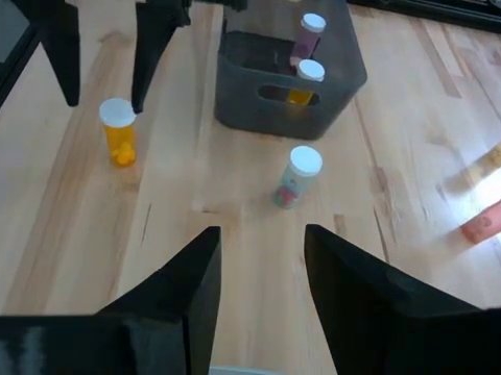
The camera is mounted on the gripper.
Prompt: Which way is the bottle at 116,109 from the hand, and how far along each of the hand's axes in cm?
Response: left: 10.4 centimeters, up: 1.9 centimeters, forward: 16.6 centimeters

Prompt: wrist camera vertical offset from the tool axis to the dark bin at 257,78
I need it in cm.
Response: up: 3.9 centimeters

Prompt: How much distance separates the camera from the dark bin at 257,78 in cm?
Response: 29.3 centimeters

